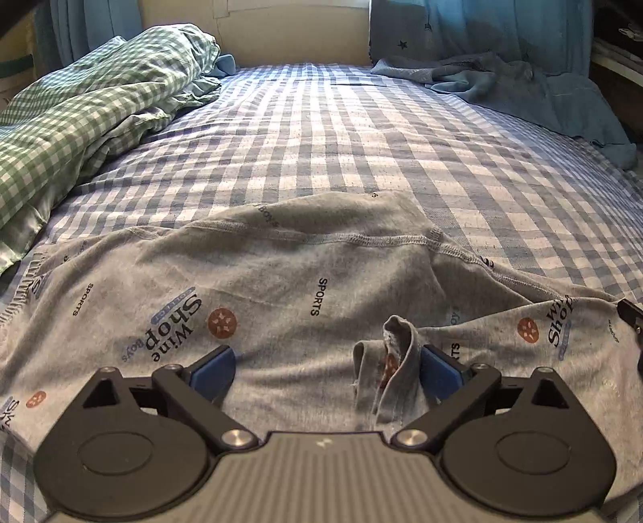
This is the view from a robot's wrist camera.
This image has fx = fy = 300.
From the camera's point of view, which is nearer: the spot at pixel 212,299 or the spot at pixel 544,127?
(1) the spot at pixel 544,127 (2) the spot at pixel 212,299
(2)
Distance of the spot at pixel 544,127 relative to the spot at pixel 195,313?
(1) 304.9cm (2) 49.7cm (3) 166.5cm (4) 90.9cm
(4)
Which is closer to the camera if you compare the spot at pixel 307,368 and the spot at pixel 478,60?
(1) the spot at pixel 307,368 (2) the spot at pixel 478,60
(1)
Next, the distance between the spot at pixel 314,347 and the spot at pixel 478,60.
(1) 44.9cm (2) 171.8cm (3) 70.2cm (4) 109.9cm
(4)
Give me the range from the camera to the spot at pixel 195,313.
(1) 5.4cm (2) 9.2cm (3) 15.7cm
(3)
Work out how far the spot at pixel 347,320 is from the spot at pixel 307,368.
3.4cm.
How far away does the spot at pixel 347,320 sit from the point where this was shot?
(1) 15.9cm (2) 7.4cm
(1)
